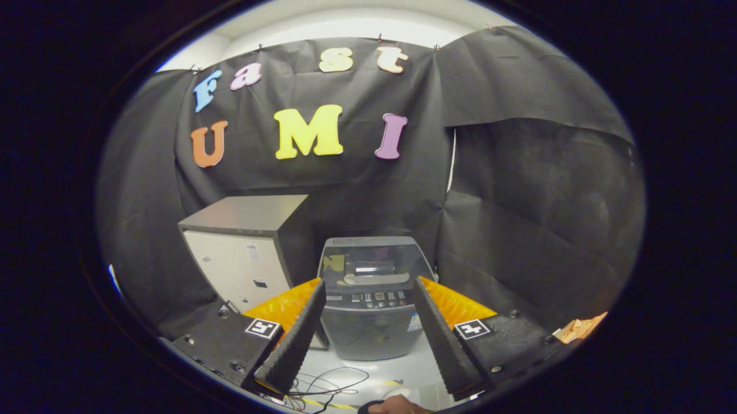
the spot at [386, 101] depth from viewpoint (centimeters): 47.1
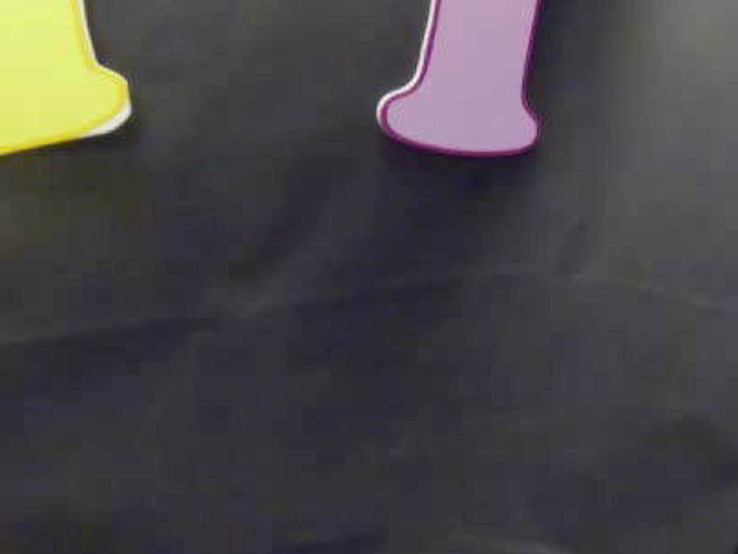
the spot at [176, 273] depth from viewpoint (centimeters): 42.3
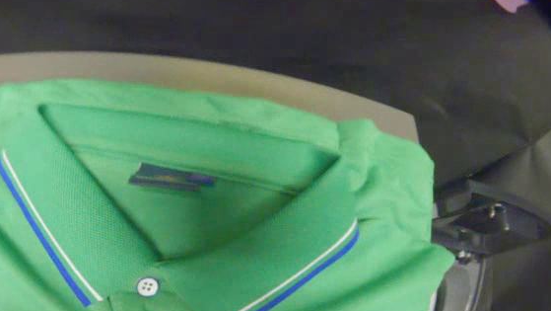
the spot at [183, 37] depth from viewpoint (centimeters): 57.5
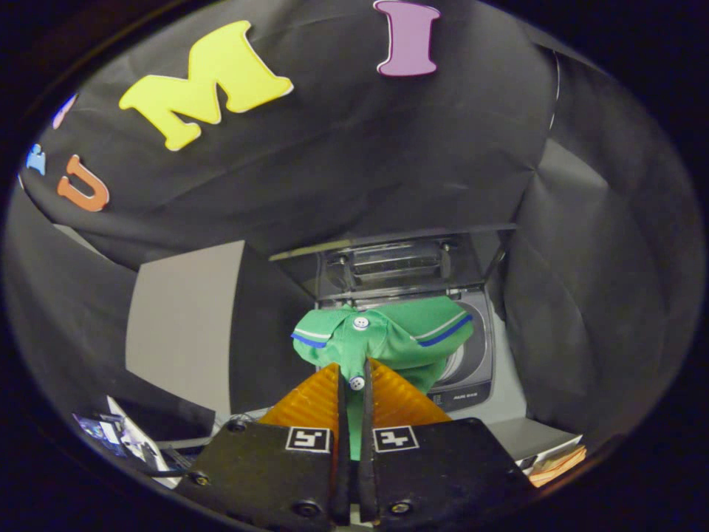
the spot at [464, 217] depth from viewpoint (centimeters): 82.9
